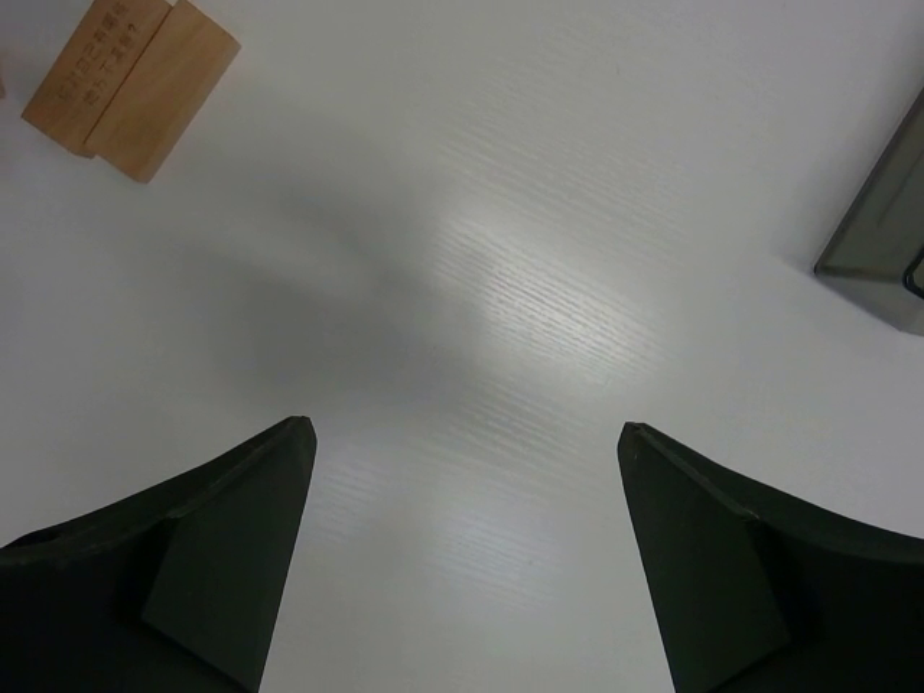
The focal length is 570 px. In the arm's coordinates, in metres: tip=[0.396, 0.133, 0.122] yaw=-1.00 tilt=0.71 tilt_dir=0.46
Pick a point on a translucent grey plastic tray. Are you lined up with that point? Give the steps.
Translucent grey plastic tray: at (881, 246)
Going straight down, the gripper lands at: (437, 356)
Gap right in the picture ≈ 0.206 m
Gap up in the picture ≈ 0.054 m
Picture right, in the arm's axes = (cos(yaw), sin(yaw)) = (cos(-1.00), sin(-1.00)) = (0.540, -0.841)
Picture up, in the arm's axes = (-sin(yaw), cos(yaw)) = (0.841, 0.540)
Move = gap right × picture right + gap up × picture up = 0.206 × (0.540, -0.841) + 0.054 × (0.841, 0.540) = (0.157, -0.144) m
Goal = tip + move = (0.396, 0.133) + (0.157, -0.144) = (0.553, -0.011) m
Length of the move = √(0.157² + (-0.144)²) = 0.213 m
Lined up (within 0.02 m)? 0.213 ≥ 0.02, so no
